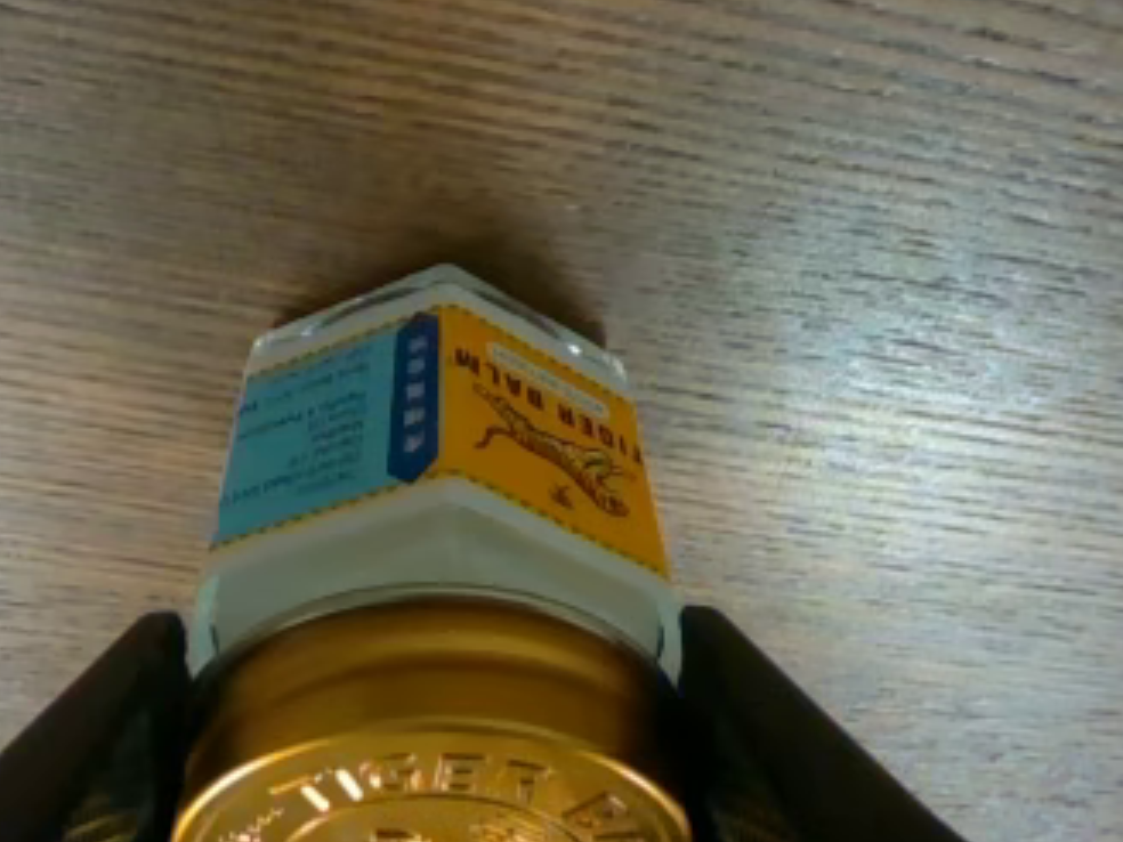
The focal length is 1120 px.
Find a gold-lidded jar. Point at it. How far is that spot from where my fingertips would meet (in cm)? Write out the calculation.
Where the fingertips would meet: at (431, 670), depth: about 9.5 cm
Gold-lidded jar: at (426, 751), depth: about 7.3 cm
Forward = object depth - fingertip depth = 7.3 - 9.5 = -2.2 cm
Right of the fingertips: about 0.0 cm
Down from the fingertips: about -0.3 cm
Distance = sqrt(forward^2 + right^2 + down^2) = sqrt((-2.2)^2 + 0.0^2 + (-0.3)^2) = 2.2 cm
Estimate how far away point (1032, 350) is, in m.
0.118
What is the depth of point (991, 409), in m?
0.123
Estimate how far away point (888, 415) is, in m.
0.124
